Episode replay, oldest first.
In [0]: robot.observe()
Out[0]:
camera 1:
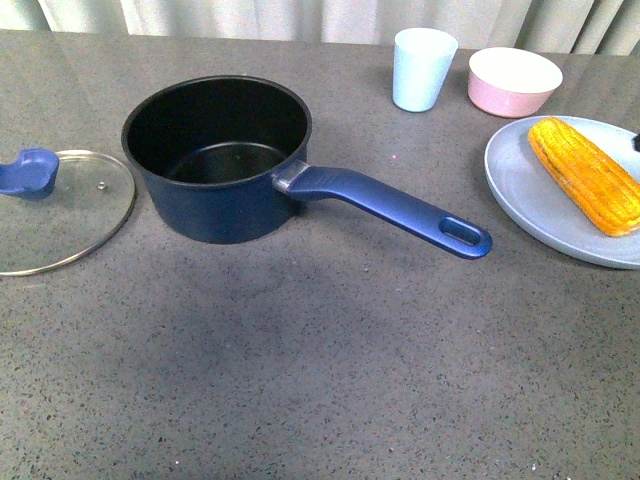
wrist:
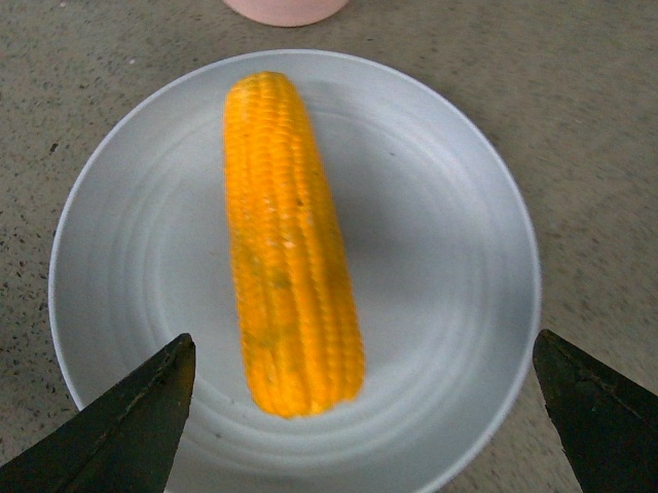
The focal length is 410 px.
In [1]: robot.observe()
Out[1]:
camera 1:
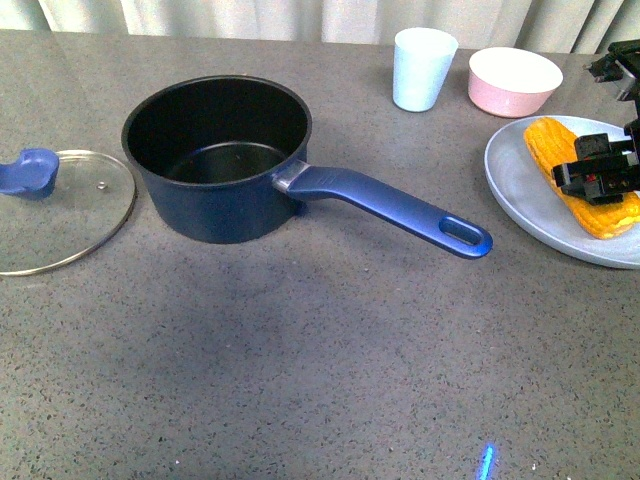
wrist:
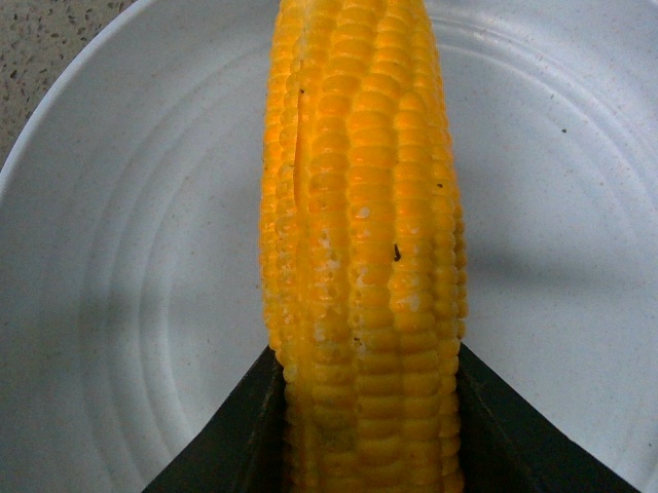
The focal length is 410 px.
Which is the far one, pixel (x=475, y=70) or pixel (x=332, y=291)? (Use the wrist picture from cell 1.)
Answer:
pixel (x=475, y=70)
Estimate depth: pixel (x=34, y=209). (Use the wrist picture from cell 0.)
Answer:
around 8.3 inches
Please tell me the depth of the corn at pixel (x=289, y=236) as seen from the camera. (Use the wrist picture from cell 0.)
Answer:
around 6.4 inches
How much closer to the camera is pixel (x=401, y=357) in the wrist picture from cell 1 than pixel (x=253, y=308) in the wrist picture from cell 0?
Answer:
3.5 inches
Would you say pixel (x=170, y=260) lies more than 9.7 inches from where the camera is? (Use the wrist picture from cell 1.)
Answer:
no
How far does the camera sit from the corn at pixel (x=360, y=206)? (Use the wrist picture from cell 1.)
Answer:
around 2.8 inches
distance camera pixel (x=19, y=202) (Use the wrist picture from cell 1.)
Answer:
around 3.8 inches
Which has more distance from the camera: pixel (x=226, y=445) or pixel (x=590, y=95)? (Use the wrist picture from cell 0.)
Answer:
pixel (x=590, y=95)
